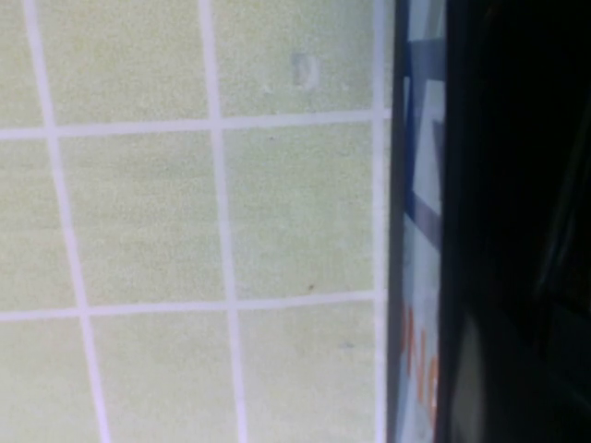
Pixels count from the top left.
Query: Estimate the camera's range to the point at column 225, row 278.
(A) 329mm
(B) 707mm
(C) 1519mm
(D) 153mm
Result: D
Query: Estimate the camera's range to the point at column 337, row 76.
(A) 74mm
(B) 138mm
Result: B
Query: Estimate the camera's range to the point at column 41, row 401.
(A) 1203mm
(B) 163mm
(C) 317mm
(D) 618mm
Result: B
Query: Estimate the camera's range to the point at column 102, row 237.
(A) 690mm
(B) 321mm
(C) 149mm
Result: C
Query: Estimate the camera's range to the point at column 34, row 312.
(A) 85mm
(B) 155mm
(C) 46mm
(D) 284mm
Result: B
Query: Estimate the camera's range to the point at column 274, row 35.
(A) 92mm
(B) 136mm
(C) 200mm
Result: B
